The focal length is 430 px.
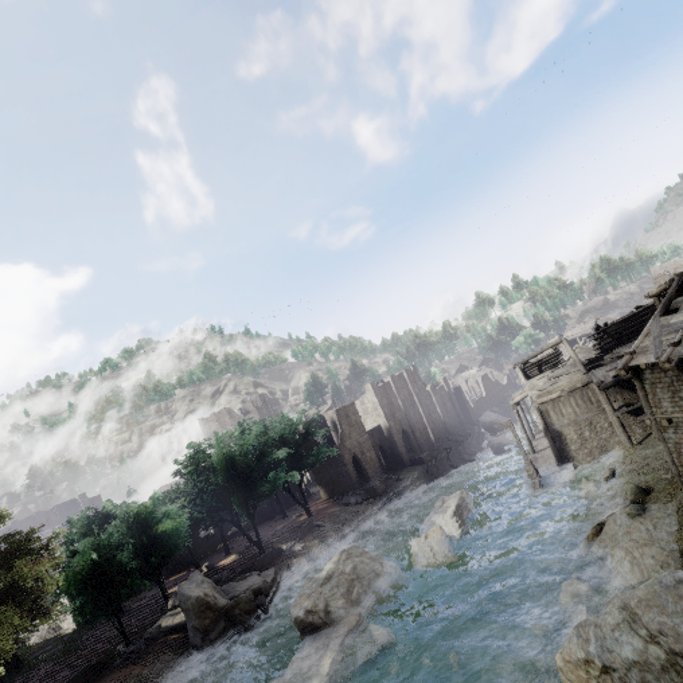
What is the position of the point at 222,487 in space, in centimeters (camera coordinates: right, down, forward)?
(-1055, 1321, 3822)

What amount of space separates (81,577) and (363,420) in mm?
40893

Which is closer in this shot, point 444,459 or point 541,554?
point 541,554

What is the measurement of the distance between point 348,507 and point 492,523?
1980 cm

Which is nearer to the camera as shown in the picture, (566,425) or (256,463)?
(566,425)

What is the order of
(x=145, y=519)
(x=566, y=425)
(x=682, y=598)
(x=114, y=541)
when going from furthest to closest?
(x=566, y=425), (x=145, y=519), (x=114, y=541), (x=682, y=598)

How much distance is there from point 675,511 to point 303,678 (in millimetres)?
18200

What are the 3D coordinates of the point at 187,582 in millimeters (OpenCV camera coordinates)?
(-10388, 16505, 28941)

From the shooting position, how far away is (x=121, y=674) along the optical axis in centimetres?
2504

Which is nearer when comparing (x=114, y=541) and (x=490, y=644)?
(x=490, y=644)

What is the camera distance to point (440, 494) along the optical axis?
146 ft

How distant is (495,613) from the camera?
19736mm

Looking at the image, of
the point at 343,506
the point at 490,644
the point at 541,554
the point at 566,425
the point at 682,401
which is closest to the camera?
the point at 490,644

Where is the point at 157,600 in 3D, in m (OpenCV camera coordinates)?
(-15.75, 22.49, 36.81)

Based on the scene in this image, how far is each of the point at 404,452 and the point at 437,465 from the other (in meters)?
5.15

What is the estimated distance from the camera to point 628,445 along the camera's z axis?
3152cm

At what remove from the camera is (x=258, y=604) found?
29087mm

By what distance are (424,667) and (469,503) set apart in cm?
1797

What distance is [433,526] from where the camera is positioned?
108 ft

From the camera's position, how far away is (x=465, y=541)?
30140mm

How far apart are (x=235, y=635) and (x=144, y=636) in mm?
6572

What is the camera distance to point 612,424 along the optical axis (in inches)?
1333

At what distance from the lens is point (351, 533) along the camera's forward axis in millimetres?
39989
